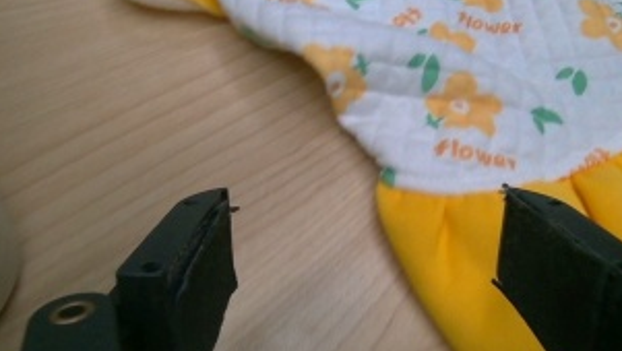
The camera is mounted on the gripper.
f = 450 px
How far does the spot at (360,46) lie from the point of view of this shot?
Roughly 7.0 inches.
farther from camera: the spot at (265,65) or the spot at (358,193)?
The spot at (265,65).
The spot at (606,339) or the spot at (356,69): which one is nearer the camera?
The spot at (606,339).
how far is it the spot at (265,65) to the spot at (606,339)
Roughly 6.5 inches.
